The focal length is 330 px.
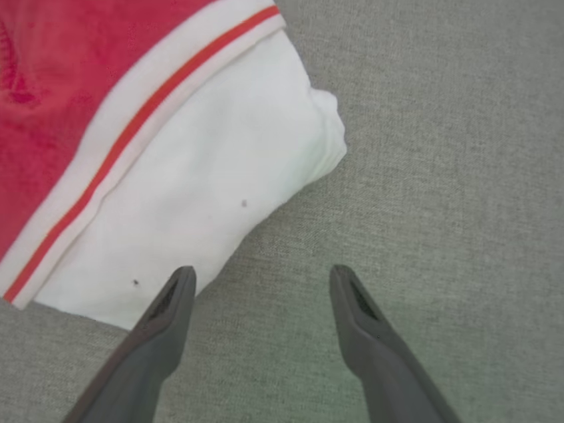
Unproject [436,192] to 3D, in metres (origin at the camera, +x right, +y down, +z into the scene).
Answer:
(0.072, -0.009, 0.161)

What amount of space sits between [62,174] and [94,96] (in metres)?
0.028

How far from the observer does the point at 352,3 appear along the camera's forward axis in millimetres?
189

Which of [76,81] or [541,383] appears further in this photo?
[541,383]

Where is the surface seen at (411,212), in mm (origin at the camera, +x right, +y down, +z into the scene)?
(59, 1, 157)

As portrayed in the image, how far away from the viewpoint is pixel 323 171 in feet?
0.430

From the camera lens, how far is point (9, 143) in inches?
3.96

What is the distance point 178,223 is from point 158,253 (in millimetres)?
12

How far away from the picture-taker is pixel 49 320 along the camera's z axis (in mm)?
127

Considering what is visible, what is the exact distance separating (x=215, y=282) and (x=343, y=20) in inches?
6.12

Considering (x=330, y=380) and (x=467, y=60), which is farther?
(x=467, y=60)

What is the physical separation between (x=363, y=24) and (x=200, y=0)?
0.366 ft

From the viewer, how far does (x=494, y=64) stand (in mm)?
190

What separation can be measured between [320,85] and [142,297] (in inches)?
5.08

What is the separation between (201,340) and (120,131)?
0.088 metres

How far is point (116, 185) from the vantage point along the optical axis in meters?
0.107

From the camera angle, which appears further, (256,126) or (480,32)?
(480,32)

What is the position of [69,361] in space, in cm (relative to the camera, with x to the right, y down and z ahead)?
(-8.7, 6.2, 12.5)

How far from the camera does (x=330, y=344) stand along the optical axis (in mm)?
139

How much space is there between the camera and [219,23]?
0.106 metres

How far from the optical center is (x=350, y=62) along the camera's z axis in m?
0.176
